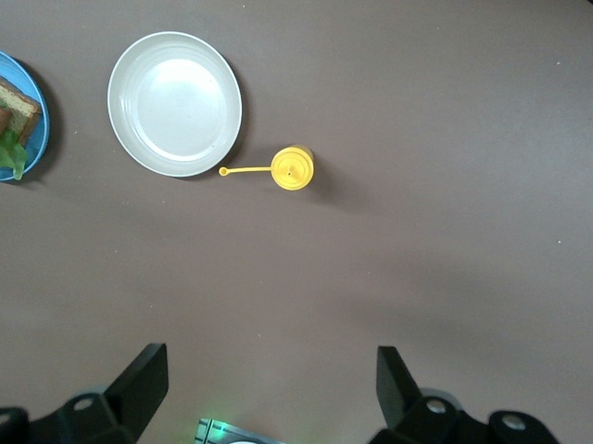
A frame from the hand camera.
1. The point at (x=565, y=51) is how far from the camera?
Approximately 0.468 meters.
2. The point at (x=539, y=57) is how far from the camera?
Approximately 0.472 meters.
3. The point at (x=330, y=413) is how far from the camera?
Approximately 0.629 meters.
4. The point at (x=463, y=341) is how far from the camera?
Approximately 0.575 meters.
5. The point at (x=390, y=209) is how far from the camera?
Approximately 0.537 meters.
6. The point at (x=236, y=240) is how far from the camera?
Approximately 0.572 meters.
